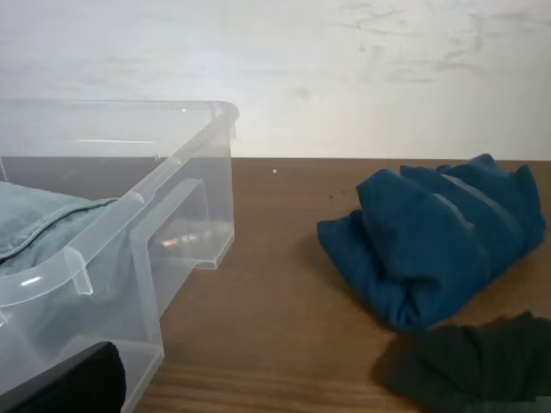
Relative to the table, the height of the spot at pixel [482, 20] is 7.3 inches.
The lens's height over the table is 9.6 inches.
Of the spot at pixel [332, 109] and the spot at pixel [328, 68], the spot at pixel [328, 68] is higher.
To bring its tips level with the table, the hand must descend 6.5 inches.
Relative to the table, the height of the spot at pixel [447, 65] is 5.2 inches.
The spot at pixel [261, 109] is 2.8 inches above the table.
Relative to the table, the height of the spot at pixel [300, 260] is 0.0 inches.
